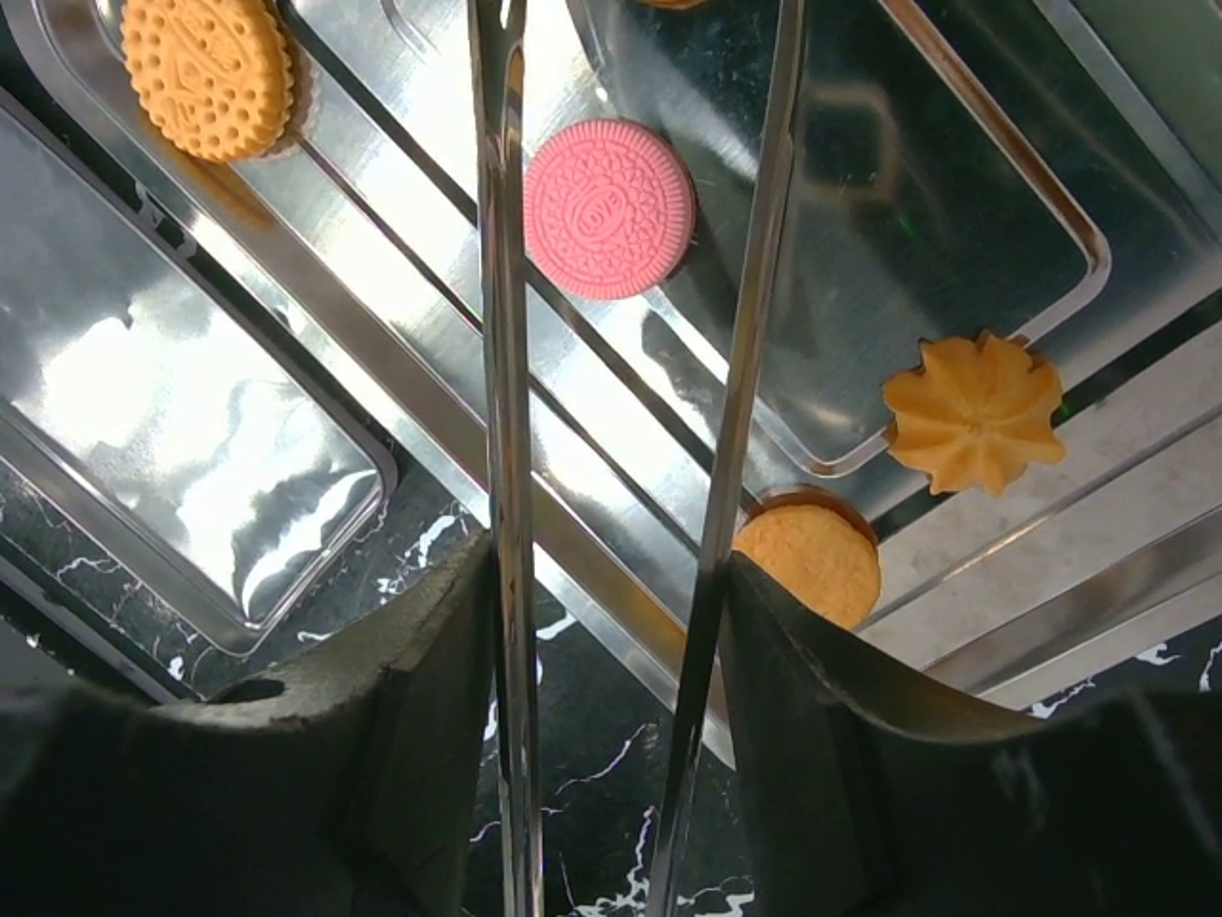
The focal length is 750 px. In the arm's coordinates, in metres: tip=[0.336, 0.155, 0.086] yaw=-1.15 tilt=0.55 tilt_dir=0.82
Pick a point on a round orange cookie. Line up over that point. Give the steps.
Round orange cookie: pixel (210, 67)
Going straight down, the gripper lands at: (672, 442)
Gap right in the picture ≈ -0.123 m
Gap up in the picture ≈ 0.100 m
Picture right, in the arm's axes = (cos(yaw), sin(yaw)) = (cos(-1.15), sin(-1.15)) = (0.408, -0.913)
Picture up, in the arm's axes = (-sin(yaw), cos(yaw)) = (0.913, 0.408)
Move = gap right × picture right + gap up × picture up = -0.123 × (0.408, -0.913) + 0.100 × (0.913, 0.408) = (0.041, 0.153) m
New position = tip + move = (0.336, 0.155) + (0.041, 0.153) = (0.377, 0.308) m
Length of the move = √(0.041² + 0.153²) = 0.158 m
Lined up before the move (within 0.02 m)? 0.158 ≥ 0.02, so no
